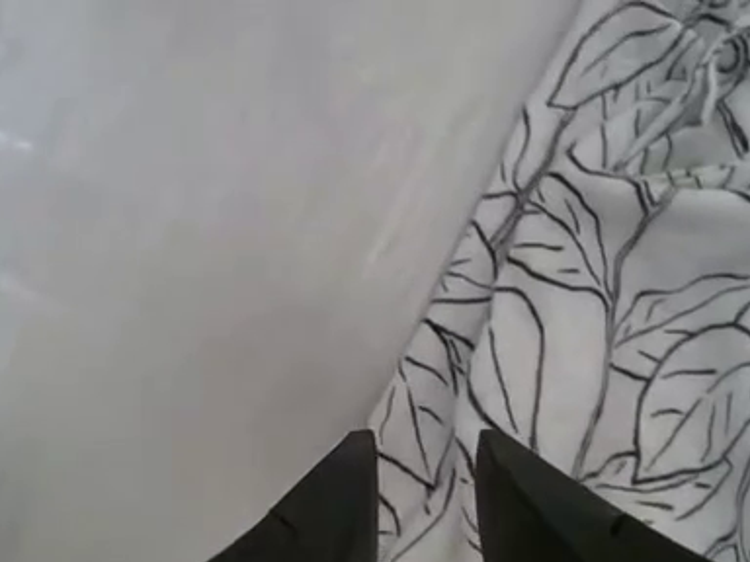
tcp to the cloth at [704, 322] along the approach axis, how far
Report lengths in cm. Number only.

8.6

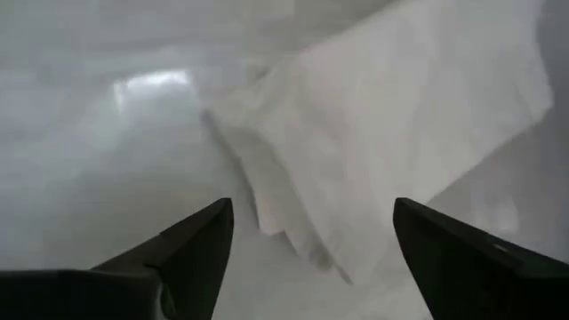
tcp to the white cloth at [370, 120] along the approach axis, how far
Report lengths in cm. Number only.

11.1

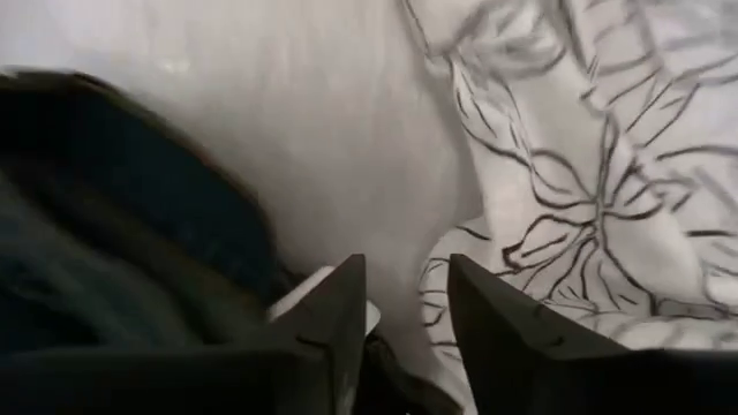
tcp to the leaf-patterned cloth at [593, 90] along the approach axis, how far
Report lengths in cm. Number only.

4.7

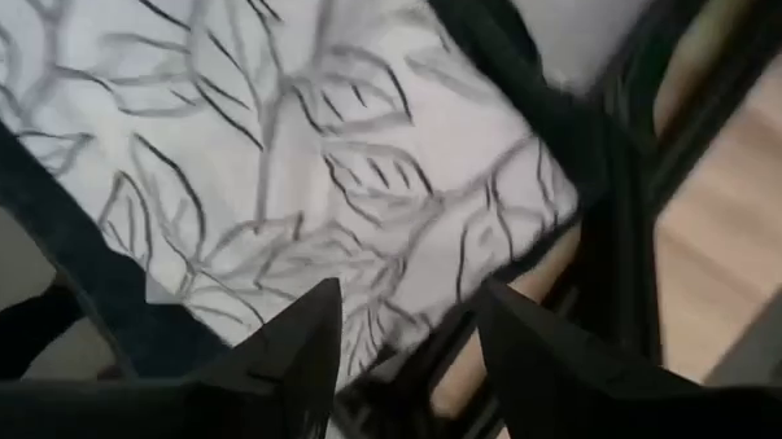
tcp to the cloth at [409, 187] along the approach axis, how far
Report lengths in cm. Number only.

11.6

